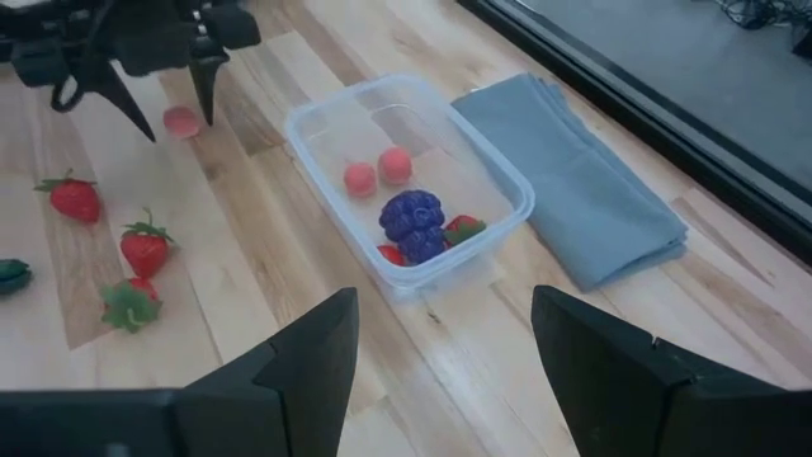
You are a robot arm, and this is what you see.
**Question:** Estimate the distance from the fingertips to the red strawberry located at (x=74, y=197).
**Answer:** approx. 370 mm

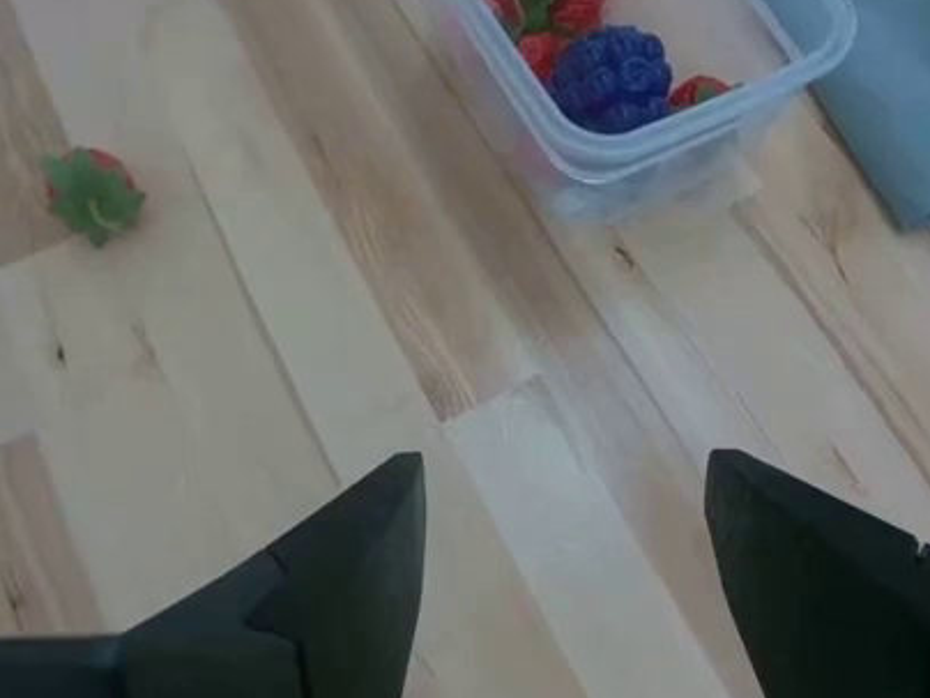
**Question:** Estimate the distance from the fingertips to the blue-purple berry.
**Answer:** approx. 224 mm

